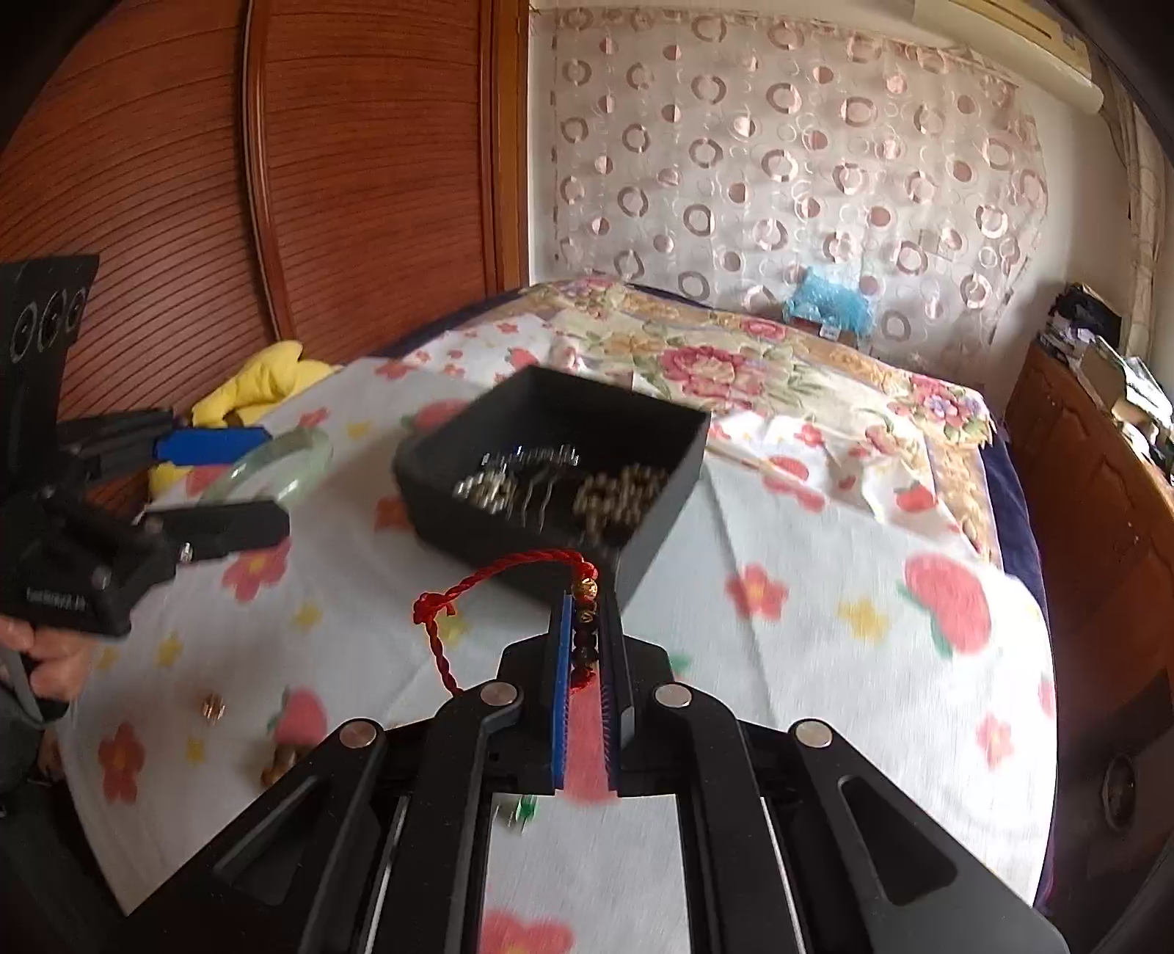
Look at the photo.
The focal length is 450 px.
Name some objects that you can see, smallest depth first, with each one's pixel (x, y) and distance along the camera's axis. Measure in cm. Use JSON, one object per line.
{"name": "brown bead", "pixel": [582, 656], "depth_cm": 11.3}
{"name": "black box", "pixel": [611, 428], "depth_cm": 28.6}
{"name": "yellow plush toy", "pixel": [275, 374], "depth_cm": 53.1}
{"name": "blue plastic package", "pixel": [837, 307], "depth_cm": 156.2}

